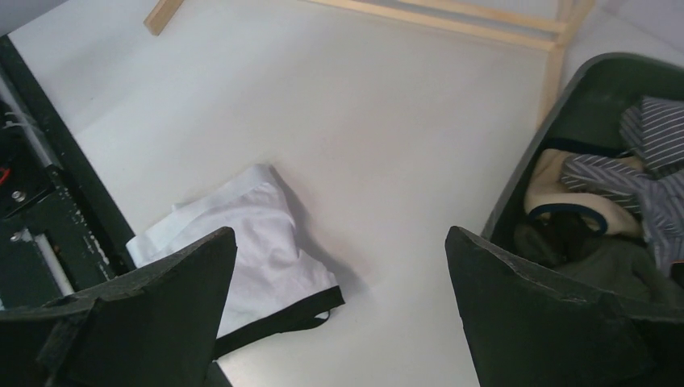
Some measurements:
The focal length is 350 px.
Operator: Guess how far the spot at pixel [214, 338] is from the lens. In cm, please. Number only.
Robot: 12.4
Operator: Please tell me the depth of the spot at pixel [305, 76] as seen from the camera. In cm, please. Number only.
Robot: 49.2
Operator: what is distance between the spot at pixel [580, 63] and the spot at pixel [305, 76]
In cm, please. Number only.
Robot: 37.1
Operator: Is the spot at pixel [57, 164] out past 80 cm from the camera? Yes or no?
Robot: no
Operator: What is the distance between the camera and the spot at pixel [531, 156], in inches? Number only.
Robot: 14.0
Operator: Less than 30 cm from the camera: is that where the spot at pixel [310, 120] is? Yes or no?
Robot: no
